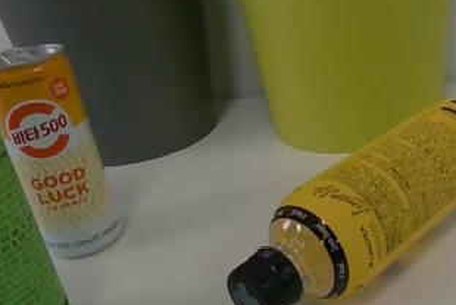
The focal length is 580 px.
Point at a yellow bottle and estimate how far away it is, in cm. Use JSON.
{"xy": [383, 199], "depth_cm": 29.8}
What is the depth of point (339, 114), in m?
0.473
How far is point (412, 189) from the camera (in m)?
0.312
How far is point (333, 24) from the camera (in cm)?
43.1
